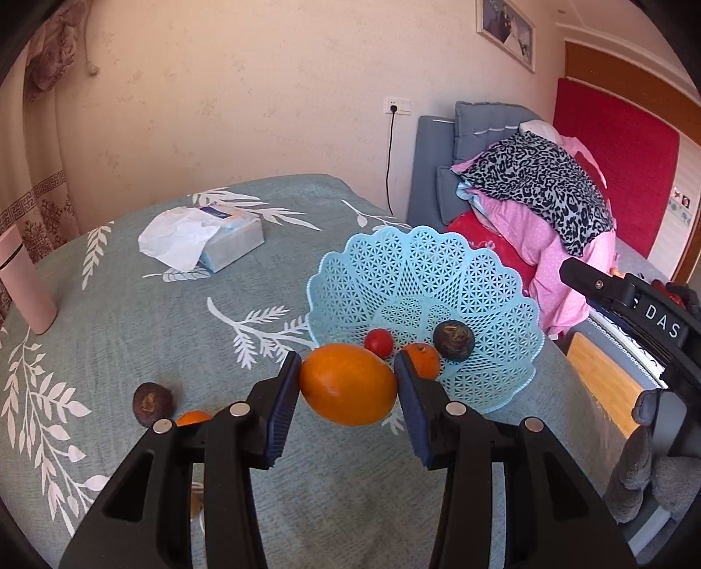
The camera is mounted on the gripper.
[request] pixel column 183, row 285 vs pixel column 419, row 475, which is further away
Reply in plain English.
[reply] Of pixel column 183, row 285 and pixel column 419, row 475, the one with the larger depth is pixel column 183, row 285.
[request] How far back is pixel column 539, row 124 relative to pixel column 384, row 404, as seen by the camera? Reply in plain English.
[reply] Subtracting the depth of pixel column 384, row 404 from that of pixel column 539, row 124 gives 126.5 cm.
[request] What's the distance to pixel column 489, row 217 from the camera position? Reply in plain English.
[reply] Relative to the camera, pixel column 489, row 217 sits at a depth of 119.5 cm.
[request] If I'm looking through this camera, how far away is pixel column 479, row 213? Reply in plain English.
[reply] Pixel column 479, row 213 is at a depth of 125.2 cm.
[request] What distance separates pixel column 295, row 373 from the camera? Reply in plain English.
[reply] In this image, the depth of pixel column 295, row 373 is roughly 10.7 cm.
